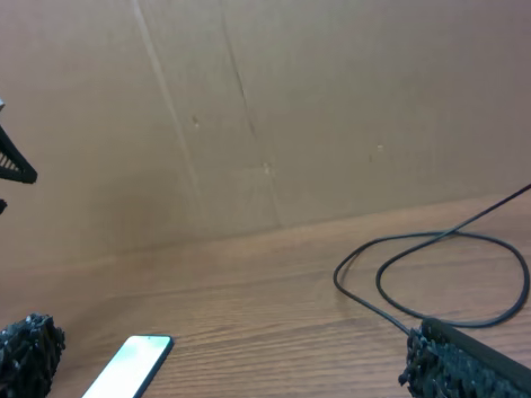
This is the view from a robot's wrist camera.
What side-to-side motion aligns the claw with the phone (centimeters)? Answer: 13.8 cm left
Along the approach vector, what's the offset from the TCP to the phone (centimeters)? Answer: Approximately 22.2 cm
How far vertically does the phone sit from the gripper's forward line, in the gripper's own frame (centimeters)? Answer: 29.6 cm down
